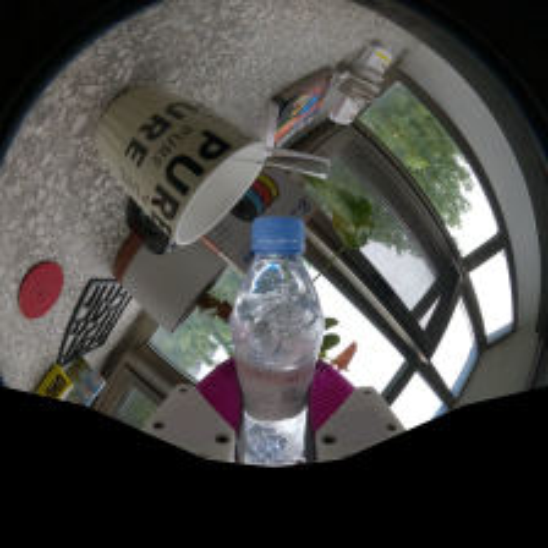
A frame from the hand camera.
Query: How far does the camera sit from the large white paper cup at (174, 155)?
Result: 0.088 m
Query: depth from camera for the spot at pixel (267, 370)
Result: 0.096 m
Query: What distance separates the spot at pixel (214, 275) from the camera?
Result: 0.316 m
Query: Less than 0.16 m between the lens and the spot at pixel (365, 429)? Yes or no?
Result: yes
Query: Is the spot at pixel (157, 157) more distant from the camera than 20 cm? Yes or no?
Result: no
